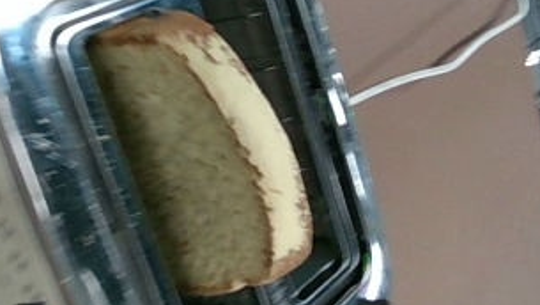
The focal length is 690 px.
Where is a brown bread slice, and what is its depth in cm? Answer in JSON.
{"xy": [202, 153], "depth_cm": 23.2}
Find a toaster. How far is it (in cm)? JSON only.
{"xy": [15, 179], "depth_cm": 21.6}
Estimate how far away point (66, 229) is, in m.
0.221
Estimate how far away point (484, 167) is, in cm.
72.8
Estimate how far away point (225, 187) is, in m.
0.231
